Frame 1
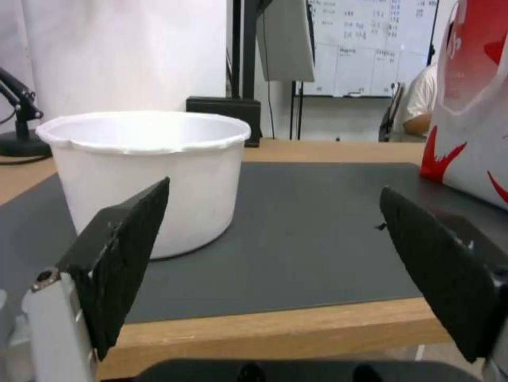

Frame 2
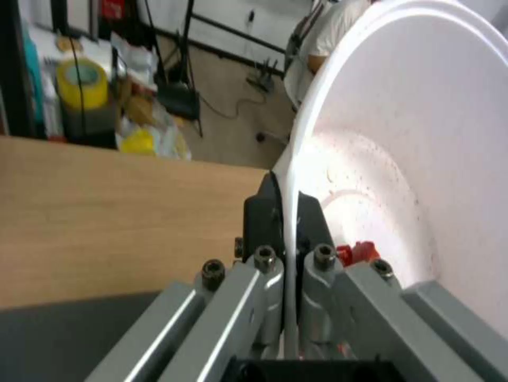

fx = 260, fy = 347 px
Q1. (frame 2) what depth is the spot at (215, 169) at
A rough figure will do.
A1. Looks like 649 mm.

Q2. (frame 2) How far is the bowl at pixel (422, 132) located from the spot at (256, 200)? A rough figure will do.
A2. Approximately 169 mm.

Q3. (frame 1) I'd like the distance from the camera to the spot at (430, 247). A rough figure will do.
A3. Depth: 90 mm.

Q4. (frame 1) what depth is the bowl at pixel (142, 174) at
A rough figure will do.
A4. 221 mm, roughly.

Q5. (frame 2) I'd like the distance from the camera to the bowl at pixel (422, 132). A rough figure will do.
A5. Looks like 212 mm.

